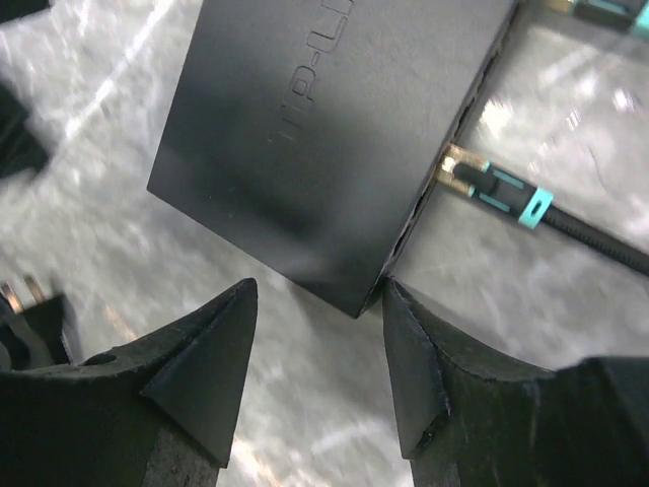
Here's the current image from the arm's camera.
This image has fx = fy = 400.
- need to line the fingers up with the teal-collared plug at (488, 188), which way, left or right?
- Pretty sure it's right.
- tool tip to the flat black switch box at (314, 142), distance please
- The gap is 5.4 cm.
- how much further does the gripper need to advance to be level with the teal-collared plug at (488, 188)
- Something like 0.7 cm.
